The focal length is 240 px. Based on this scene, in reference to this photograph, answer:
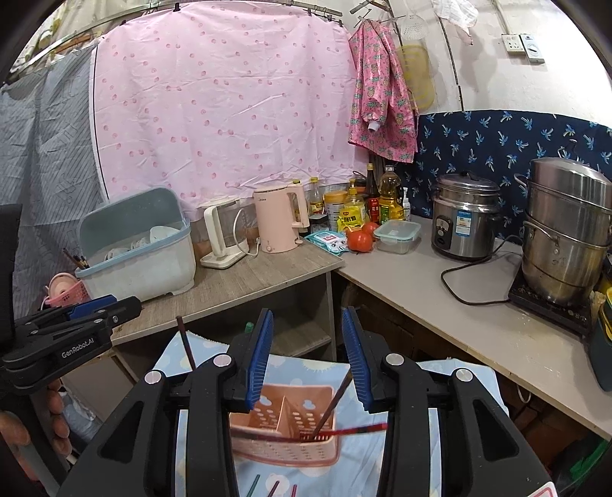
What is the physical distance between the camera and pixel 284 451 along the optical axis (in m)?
0.223

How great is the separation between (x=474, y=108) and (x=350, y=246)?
84.9cm

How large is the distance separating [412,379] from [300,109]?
1084mm

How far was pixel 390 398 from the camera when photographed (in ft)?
0.204

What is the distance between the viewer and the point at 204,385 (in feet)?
0.202

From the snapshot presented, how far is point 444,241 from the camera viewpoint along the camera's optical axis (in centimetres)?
68.2

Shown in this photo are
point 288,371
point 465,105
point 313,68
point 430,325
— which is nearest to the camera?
point 288,371

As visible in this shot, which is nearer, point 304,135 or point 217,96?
point 217,96

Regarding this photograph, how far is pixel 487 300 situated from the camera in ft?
1.563

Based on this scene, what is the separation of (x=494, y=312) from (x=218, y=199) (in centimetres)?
92.5

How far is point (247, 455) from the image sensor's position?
258mm

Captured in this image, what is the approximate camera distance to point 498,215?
1.814ft

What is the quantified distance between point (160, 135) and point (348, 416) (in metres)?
0.963

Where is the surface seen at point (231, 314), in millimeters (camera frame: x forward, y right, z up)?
(1027, -348, -263)

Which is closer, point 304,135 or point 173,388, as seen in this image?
point 173,388

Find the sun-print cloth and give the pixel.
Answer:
(344, 470)

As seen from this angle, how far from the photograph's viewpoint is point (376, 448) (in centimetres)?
25.6

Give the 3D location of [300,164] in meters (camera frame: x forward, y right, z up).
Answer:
(0.989, -0.032, 0.408)
